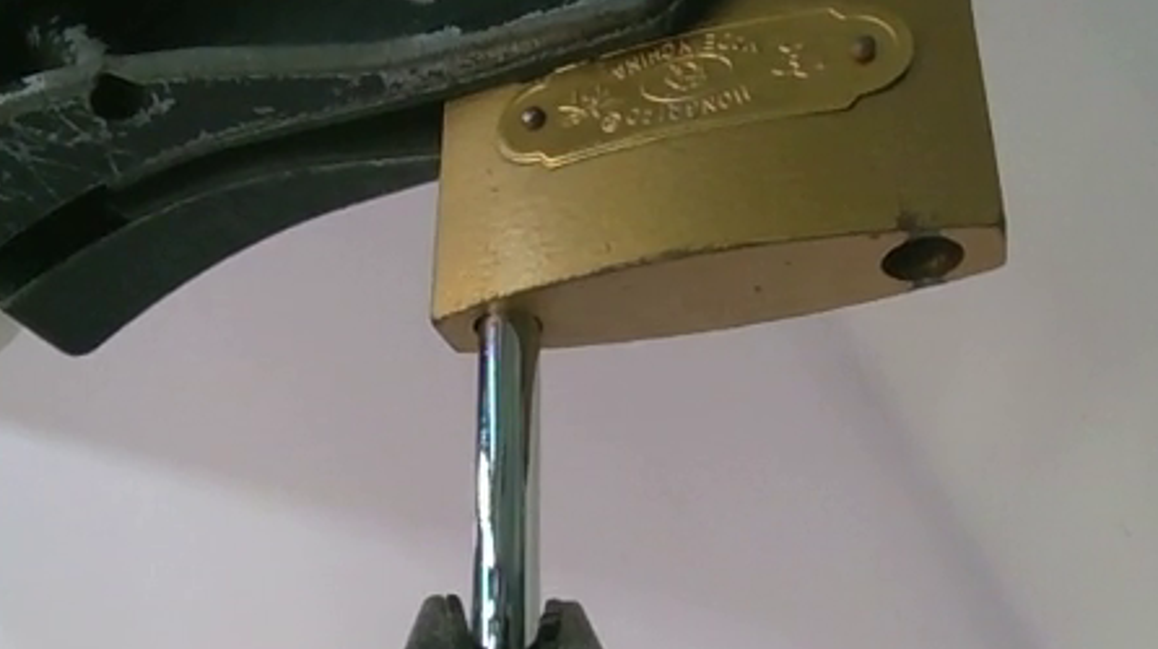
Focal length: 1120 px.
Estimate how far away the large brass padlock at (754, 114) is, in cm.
13.5
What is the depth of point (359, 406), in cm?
89.1
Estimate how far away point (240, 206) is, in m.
0.179
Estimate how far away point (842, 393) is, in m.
0.834
